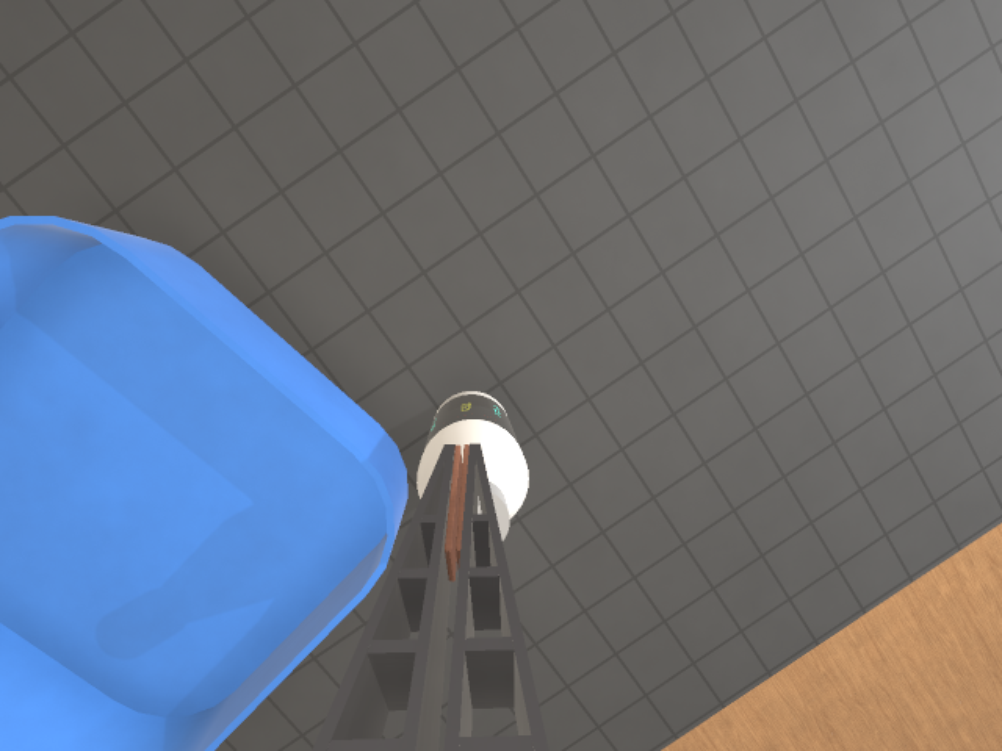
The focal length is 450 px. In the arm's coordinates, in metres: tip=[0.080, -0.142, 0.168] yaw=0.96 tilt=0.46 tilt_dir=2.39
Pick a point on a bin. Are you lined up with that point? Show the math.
Bin: at (165, 496)
Going straight down, the gripper lands at: (465, 365)
Offset right in the picture ≈ -0.229 m
Offset up in the picture ≈ -0.092 m
Picture right, in the arm's axes = (cos(yaw), sin(yaw)) = (cos(0.96), sin(0.96)) = (0.574, 0.819)
Picture up, in the arm's axes = (-sin(yaw), cos(yaw)) = (-0.819, 0.574)
Move = offset right · picture right + offset up · picture up = -0.229 · (0.574, 0.819) + (-0.092) · (-0.819, 0.574) = (-0.056, -0.240) m
Target = tip + move = (0.080, -0.142) + (-0.056, -0.240) = (0.024, -0.382) m
Length of the move = √((-0.056)² + (-0.240)²) = 0.246 m
Lined up (within 0.02 m)? 0.246 ≥ 0.02, so no
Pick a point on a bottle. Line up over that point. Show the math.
Bottle: at (495, 446)
Going straight down, the gripper lands at: (465, 365)
Offset right in the picture ≈ 0.014 m
Offset up in the picture ≈ -0.028 m
Picture right, in the arm's axes = (cos(yaw), sin(yaw)) = (cos(0.96), sin(0.96)) = (0.574, 0.819)
Picture up, in the arm's axes = (-sin(yaw), cos(yaw)) = (-0.819, 0.574)
Move = offset right · picture right + offset up · picture up = 0.014 · (0.574, 0.819) + (-0.028) · (-0.819, 0.574) = (0.031, -0.005) m
Target = tip + move = (0.080, -0.142) + (0.031, -0.005) = (0.111, -0.147) m
Length of the move = √(0.031² + (-0.005)²) = 0.031 m
Lined up before the move (within 0.02 m)? 0.031 ≥ 0.02, so no
